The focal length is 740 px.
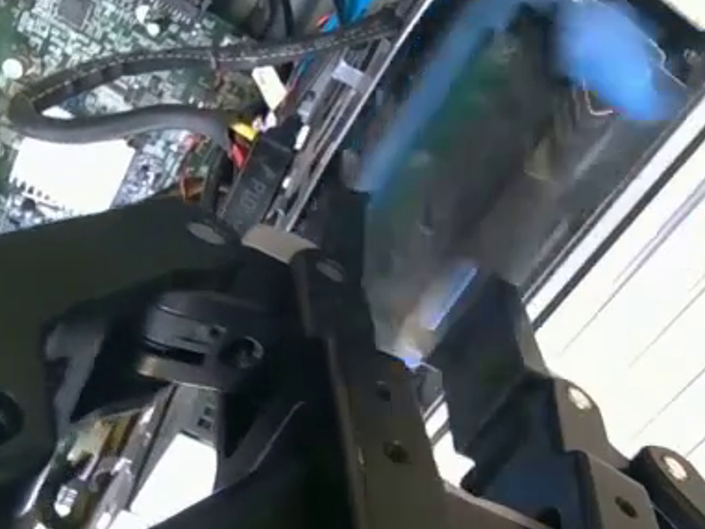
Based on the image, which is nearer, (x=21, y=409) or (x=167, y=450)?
(x=21, y=409)

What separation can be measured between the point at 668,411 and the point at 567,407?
1.174 ft

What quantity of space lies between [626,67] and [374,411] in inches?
5.40

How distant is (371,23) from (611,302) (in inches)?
9.84

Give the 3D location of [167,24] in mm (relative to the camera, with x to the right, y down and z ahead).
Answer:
(-78, -101, 317)

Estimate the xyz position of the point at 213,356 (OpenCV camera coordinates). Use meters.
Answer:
(-0.020, 0.013, 0.105)

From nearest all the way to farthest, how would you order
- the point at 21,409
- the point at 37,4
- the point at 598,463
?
1. the point at 21,409
2. the point at 598,463
3. the point at 37,4

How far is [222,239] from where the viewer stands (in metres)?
0.110

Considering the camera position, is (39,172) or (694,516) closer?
(694,516)

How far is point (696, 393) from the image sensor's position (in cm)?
42.1

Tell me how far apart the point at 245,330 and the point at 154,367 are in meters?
0.013

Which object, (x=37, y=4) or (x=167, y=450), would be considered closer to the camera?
(x=167, y=450)

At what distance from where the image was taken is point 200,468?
0.807ft

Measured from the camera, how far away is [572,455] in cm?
10.0

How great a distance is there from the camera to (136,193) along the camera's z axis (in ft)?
1.155

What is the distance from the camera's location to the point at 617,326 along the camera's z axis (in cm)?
40.2

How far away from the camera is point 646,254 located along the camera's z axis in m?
0.380

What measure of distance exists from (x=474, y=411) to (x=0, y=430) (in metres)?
0.084

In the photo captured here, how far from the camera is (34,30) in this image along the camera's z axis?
0.322 meters

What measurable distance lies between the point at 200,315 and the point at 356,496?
3.9 centimetres

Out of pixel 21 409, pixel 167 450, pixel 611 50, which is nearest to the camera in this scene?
pixel 21 409

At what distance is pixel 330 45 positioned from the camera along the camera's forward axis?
0.673ft

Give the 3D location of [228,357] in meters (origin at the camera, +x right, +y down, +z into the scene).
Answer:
(-0.018, 0.014, 0.106)
